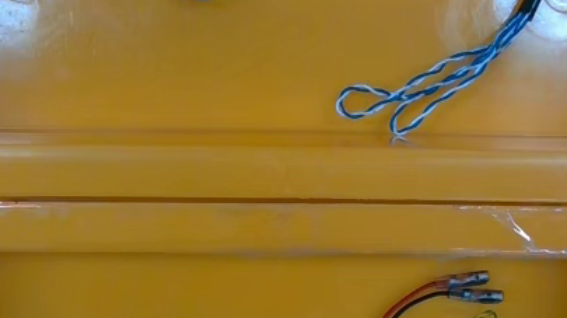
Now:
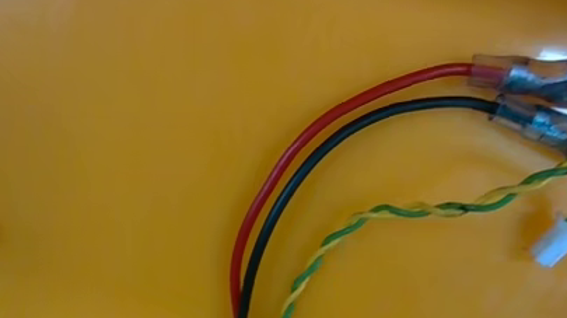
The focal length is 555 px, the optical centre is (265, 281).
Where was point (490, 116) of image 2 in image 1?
[448, 296]
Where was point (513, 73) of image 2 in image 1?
[450, 281]
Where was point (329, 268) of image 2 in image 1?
out of view
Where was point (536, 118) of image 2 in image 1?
[465, 294]
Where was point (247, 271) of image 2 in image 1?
out of view
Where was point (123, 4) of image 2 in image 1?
[303, 296]
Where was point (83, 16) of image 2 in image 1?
[289, 303]
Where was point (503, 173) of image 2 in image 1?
[459, 314]
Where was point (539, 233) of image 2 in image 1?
out of view
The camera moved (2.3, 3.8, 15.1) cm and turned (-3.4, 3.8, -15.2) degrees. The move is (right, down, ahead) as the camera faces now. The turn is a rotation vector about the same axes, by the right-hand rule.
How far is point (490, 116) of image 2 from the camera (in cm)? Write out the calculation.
Same point in image 1: (448, 296)
Lens distortion: small
Without the rotation = (448, 296) rotated by (3.4, -3.8, 15.2) degrees = (402, 305)
Shift in y = 305 - 116 = 189 px
Pixels from centre = 305 - 281 = 24 px
Depth = (focal length * move down - pixels from centre * move ahead) / shift = (555 * 3.8 - 24 * 15.1) / 189 = (2109 - 362.4) / 189 = 1746.6 / 189 = 9.2 cm
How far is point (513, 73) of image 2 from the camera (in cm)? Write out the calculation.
Same point in image 1: (450, 281)
Lens distortion: small
Without the rotation = (450, 281) rotated by (3.4, -3.8, 15.2) degrees = (408, 292)
Shift in y = 292 - 73 = 219 px
Pixels from centre = 292 - 281 = 11 px
Depth = (focal length * move down - pixels from centre * move ahead) / shift = (555 * 3.8 - 11 * 15.1) / 219 = (2109 - 166.1) / 219 = 1942.9 / 219 = 8.9 cm
